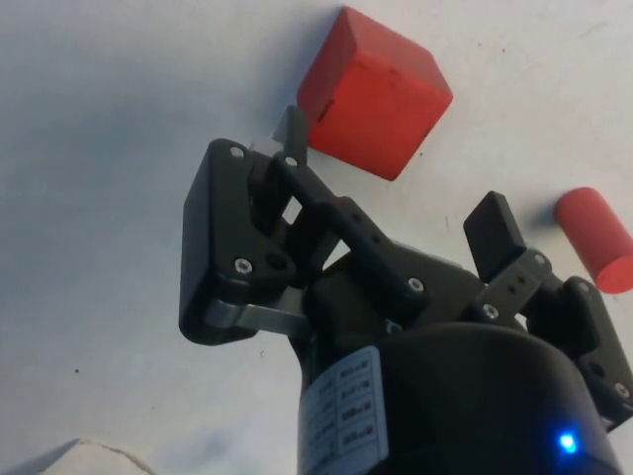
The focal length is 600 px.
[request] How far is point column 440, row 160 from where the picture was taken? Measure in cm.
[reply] ~34.2 centimetres
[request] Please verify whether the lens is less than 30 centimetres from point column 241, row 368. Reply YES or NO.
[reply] NO
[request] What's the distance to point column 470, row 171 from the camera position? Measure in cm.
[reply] ~34.8 centimetres
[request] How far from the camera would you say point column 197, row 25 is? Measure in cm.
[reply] ~28.2 centimetres
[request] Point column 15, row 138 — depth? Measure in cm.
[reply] ~31.0 centimetres
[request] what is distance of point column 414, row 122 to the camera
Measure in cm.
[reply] ~26.5 centimetres
